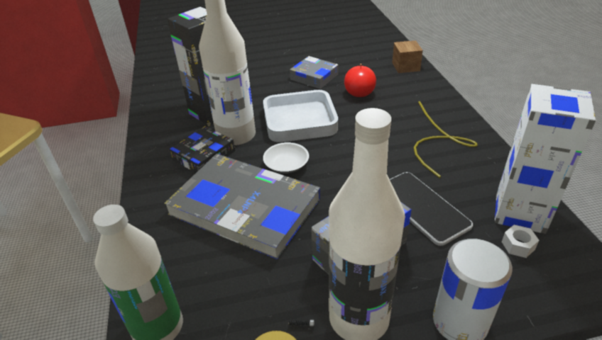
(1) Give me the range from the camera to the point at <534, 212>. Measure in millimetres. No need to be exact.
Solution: The photo places the point at <534, 212> at a depth of 666mm.
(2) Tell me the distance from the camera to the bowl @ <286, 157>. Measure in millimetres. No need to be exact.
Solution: The bowl @ <286, 157> appears at a camera distance of 837mm.
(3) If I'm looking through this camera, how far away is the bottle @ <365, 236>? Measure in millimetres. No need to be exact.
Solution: Seen from the camera, the bottle @ <365, 236> lies at a depth of 442mm.
